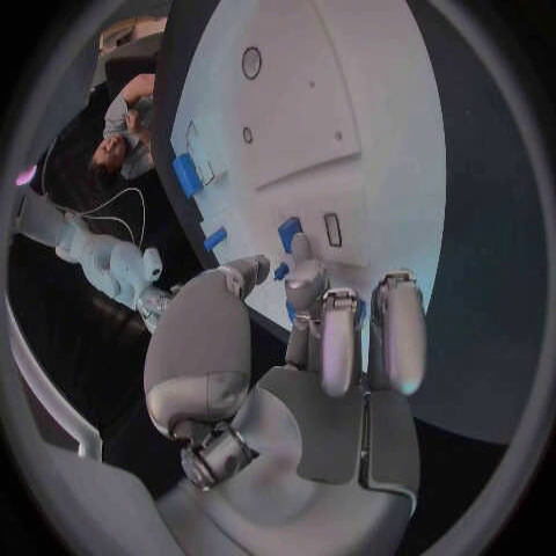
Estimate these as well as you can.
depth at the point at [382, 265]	11 cm
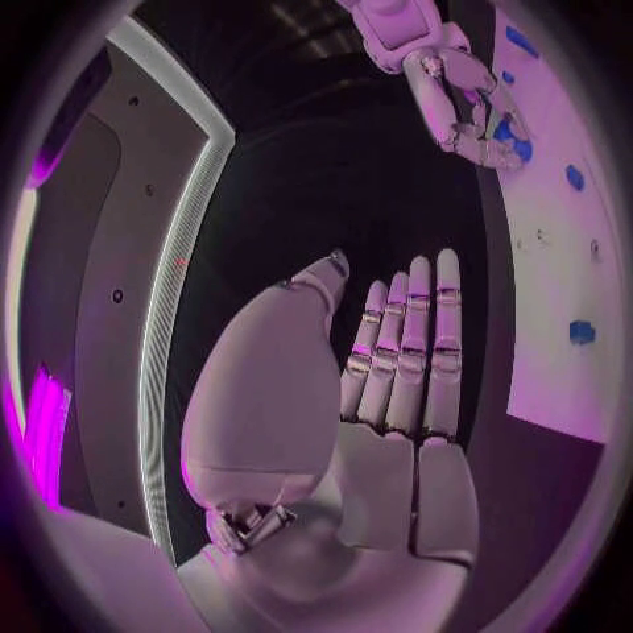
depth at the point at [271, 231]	70 cm
